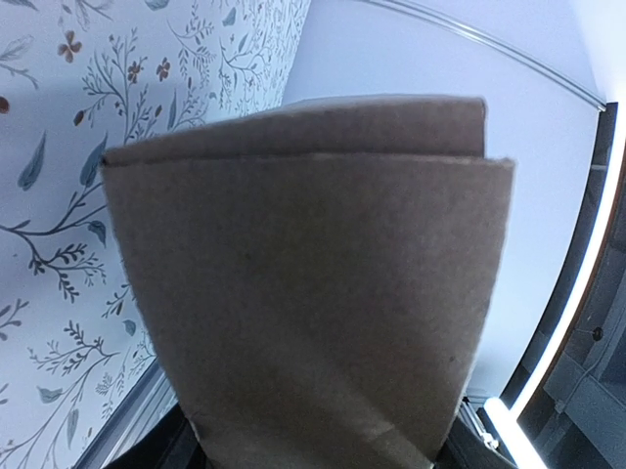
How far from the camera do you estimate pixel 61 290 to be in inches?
5.67

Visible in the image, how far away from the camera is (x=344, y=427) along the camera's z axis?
62mm

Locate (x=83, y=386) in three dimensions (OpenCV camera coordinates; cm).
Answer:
(-15.5, 10.8, 17.5)

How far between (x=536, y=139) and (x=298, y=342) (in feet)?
3.257

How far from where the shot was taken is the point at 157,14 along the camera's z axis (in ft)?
0.517

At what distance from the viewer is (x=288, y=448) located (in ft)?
0.217

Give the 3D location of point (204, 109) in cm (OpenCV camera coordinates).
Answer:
(-9.9, -11.3, 29.0)

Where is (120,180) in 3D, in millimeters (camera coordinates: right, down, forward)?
(-30, -8, 46)

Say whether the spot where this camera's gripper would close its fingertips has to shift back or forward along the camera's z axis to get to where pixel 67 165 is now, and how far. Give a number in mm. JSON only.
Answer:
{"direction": "forward", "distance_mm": 38}

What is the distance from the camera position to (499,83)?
74.2cm

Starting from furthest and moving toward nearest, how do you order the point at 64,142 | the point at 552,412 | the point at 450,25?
the point at 552,412
the point at 450,25
the point at 64,142

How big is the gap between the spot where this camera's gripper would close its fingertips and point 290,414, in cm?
3.4

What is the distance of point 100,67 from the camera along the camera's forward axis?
0.130 meters

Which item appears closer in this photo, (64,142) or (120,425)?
(64,142)

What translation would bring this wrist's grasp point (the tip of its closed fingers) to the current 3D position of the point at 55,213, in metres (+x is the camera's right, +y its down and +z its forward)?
(-0.123, -0.060, 0.036)

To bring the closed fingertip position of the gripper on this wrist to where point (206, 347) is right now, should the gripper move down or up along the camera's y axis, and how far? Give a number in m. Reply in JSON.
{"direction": "up", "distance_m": 0.031}

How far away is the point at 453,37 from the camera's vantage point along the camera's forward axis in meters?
0.723

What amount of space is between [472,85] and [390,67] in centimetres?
22.7

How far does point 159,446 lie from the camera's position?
0.190 feet

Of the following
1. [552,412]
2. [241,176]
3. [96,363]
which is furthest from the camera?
[552,412]

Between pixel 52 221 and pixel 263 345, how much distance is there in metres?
0.139

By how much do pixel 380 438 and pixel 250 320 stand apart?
0.042 m

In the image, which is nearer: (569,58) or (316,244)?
(316,244)

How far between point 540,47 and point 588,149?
355 mm

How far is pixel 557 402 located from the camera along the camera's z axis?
178.8 cm

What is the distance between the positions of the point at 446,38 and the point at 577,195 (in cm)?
61.2

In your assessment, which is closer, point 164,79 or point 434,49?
point 164,79
